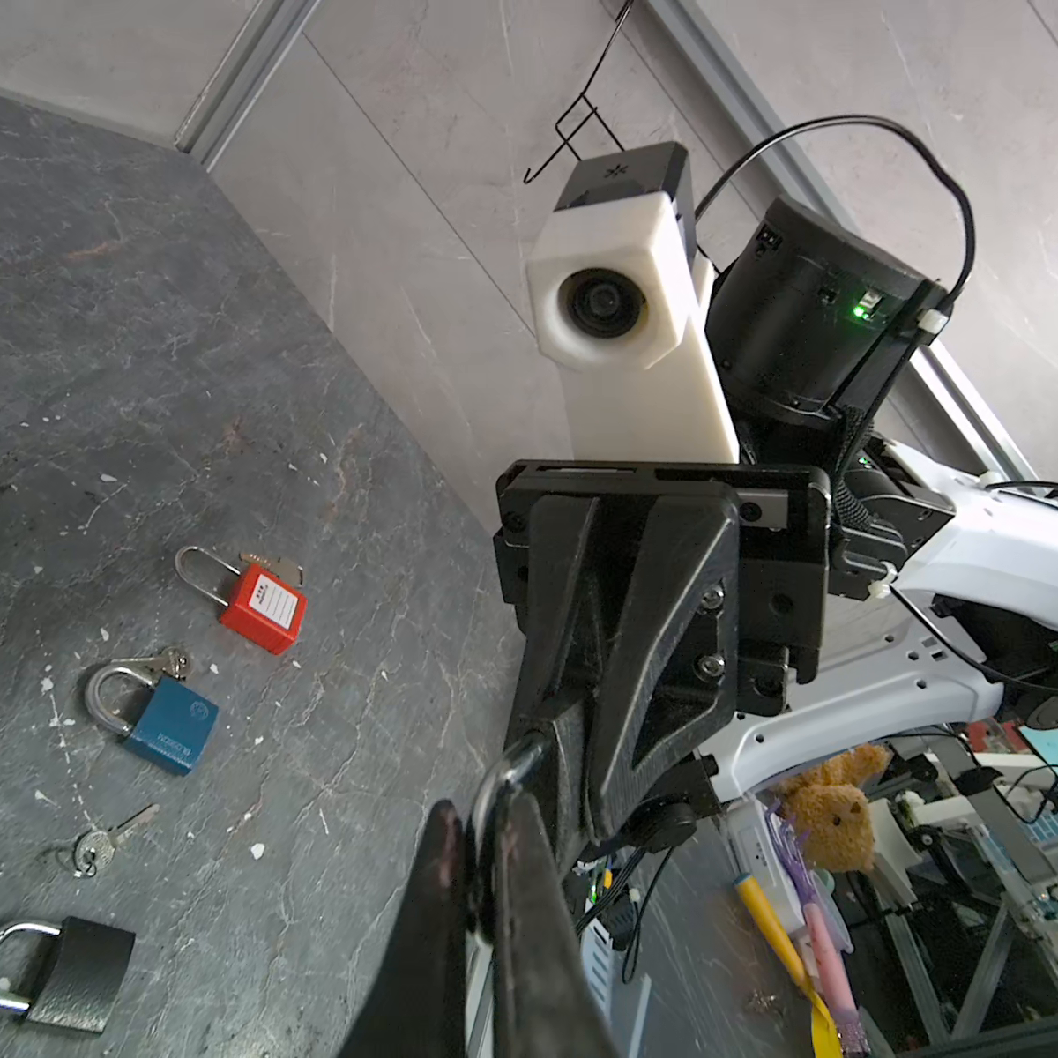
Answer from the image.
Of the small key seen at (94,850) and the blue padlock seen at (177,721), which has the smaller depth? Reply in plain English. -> It's the small key.
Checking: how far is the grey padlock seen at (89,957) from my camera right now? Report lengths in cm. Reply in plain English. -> I'd say 22.9 centimeters.
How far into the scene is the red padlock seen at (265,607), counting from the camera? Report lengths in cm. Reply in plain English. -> Roughly 38.1 centimeters from the viewpoint.
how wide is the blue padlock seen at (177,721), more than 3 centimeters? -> Yep.
